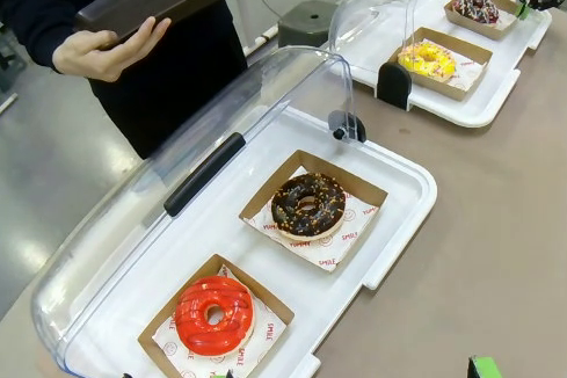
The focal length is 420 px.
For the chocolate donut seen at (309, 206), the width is 4 inches.
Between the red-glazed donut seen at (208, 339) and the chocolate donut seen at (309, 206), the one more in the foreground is the red-glazed donut.
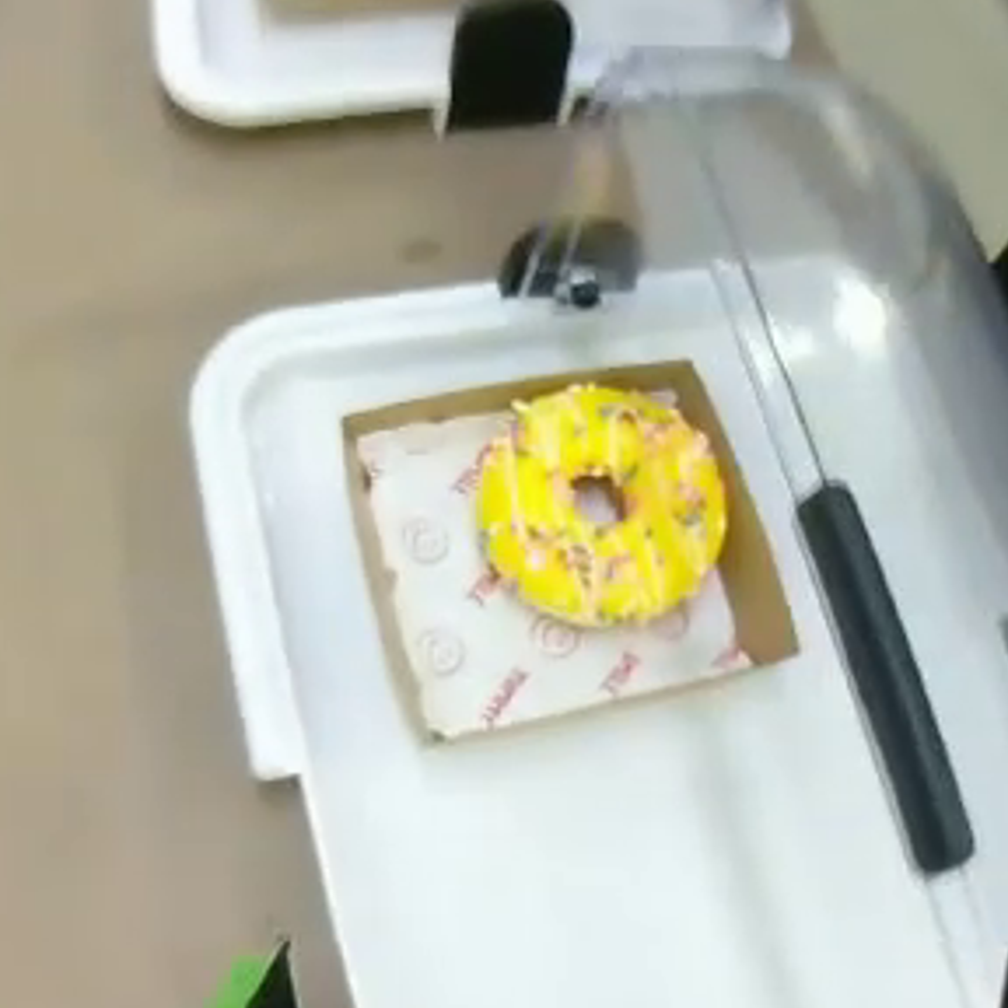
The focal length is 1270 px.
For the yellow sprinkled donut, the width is 4 inches.
